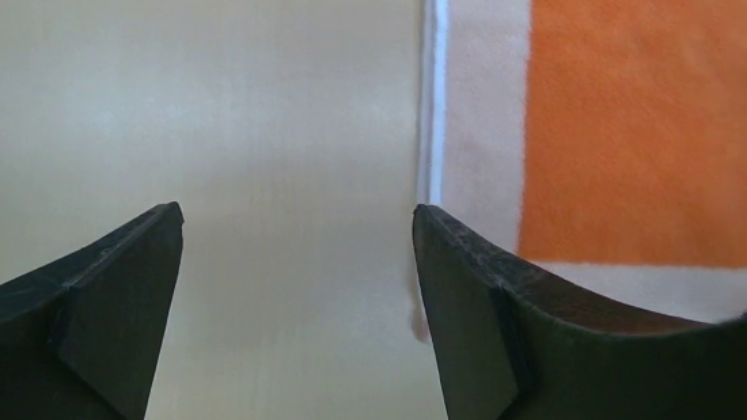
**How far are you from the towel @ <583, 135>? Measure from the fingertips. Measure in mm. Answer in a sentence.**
The gap from the gripper tips to the towel @ <583, 135> is around 207 millimeters.

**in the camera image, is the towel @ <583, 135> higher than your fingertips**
Yes.

